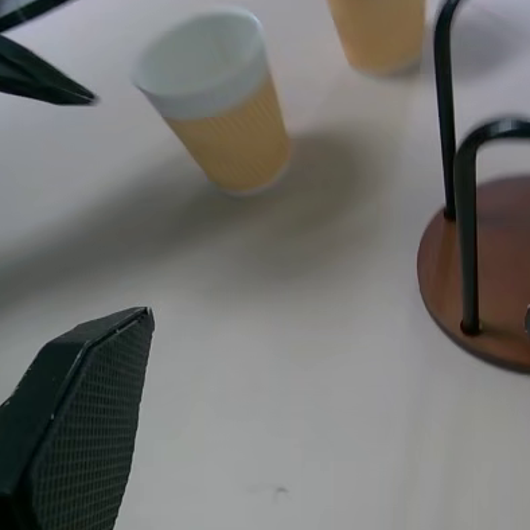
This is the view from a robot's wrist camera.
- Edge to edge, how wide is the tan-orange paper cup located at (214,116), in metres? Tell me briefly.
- Just about 0.061m.
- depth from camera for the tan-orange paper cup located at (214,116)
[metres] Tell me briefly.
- Roughly 0.281m.
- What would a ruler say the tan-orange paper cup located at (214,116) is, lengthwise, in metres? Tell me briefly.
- around 0.104m
